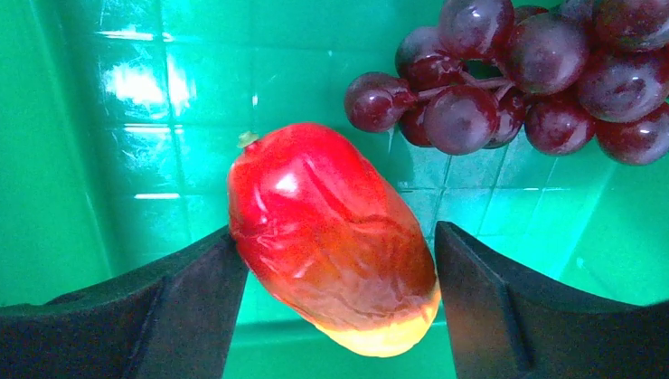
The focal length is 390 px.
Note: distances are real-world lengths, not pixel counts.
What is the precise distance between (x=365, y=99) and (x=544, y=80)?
0.167 feet

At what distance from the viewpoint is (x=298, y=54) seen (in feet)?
0.421

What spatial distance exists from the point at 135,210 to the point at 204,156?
35mm

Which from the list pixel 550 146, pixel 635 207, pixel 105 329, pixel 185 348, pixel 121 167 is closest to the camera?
pixel 105 329

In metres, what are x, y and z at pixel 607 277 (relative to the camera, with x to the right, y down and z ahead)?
(0.132, 0.042, 0.181)

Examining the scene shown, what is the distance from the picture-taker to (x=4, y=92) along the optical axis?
0.099m

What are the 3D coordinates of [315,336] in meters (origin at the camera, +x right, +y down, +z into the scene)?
(-0.009, 0.074, 0.202)

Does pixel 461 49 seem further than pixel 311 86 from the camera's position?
No

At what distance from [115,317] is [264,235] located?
48 mm

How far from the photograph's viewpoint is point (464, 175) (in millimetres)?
166

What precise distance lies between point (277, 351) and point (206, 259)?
108 mm

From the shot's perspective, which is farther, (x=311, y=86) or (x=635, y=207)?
(x=635, y=207)

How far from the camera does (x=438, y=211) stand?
0.175 m

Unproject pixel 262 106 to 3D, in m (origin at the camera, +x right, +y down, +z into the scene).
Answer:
(-0.025, -0.029, 0.136)

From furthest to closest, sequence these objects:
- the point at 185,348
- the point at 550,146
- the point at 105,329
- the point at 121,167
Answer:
the point at 121,167 > the point at 550,146 > the point at 185,348 > the point at 105,329

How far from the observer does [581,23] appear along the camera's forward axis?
0.093 metres

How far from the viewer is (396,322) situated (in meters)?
0.125

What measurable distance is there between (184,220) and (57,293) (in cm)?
4.6

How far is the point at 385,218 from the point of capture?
11.4 cm

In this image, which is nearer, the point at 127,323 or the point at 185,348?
the point at 127,323

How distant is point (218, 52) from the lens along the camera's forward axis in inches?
4.90

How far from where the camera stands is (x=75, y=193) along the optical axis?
5.15 inches

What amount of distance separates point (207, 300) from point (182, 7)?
8.4 centimetres
